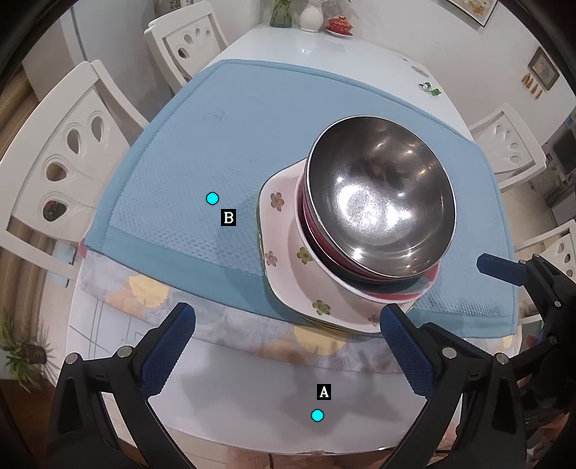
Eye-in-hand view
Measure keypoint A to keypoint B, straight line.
262 millimeters.
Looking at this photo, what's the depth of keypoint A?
168 millimeters.
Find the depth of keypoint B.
244 millimeters.
